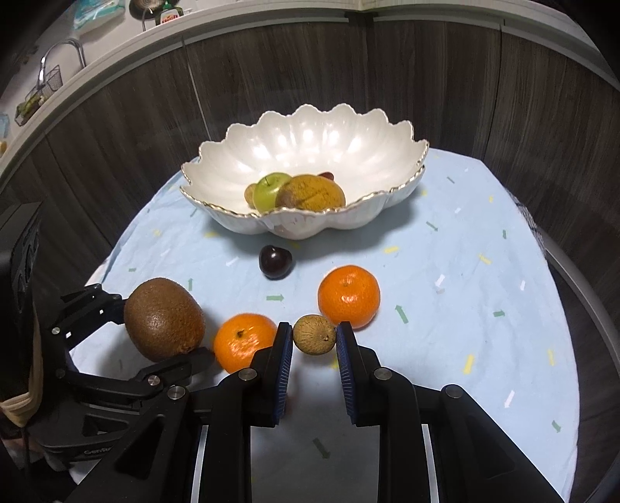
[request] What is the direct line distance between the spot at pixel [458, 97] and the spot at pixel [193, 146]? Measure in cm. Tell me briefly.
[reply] They're about 57.8 centimeters apart.
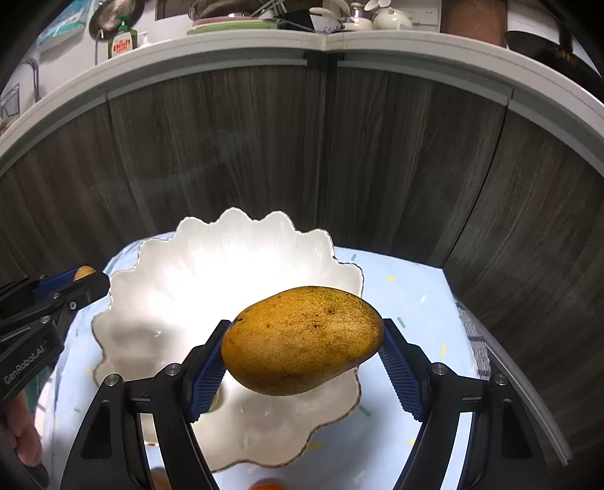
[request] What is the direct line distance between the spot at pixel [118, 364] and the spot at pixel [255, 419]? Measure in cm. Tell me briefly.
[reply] They're about 14.7 centimeters apart.
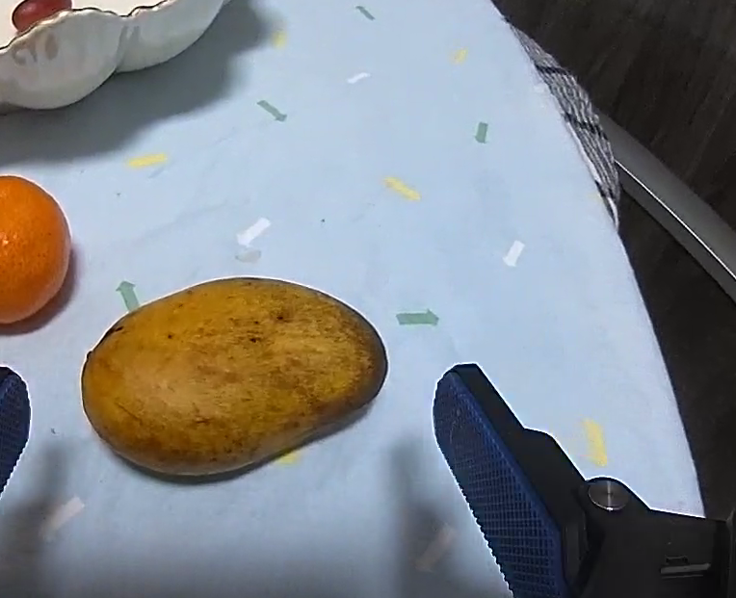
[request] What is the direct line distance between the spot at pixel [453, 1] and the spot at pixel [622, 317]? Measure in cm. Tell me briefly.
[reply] They're about 23.1 centimeters apart.
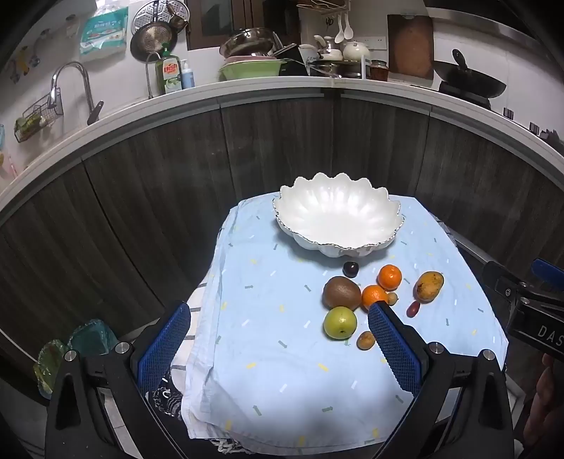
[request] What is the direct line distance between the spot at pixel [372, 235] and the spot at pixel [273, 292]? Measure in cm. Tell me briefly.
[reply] They're about 25.5 centimeters apart.
